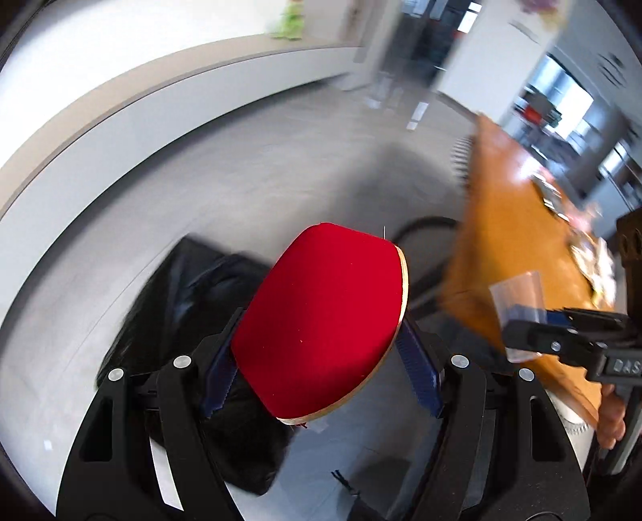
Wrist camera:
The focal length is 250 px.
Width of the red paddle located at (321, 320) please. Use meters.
0.056m
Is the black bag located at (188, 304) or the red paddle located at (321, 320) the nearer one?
the red paddle
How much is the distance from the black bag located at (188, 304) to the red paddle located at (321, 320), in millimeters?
390mm
